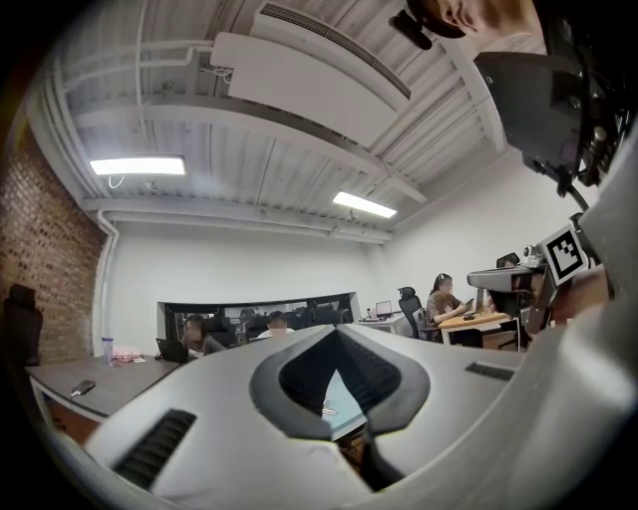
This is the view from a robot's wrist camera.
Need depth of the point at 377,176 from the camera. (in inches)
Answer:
around 70.2 in
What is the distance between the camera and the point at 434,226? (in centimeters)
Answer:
around 241.4 cm
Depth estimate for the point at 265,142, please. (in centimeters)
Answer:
around 140.5 cm
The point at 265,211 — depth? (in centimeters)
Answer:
around 195.0 cm
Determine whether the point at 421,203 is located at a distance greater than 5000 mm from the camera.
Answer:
nope
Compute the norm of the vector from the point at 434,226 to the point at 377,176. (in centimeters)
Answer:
around 159.2 cm
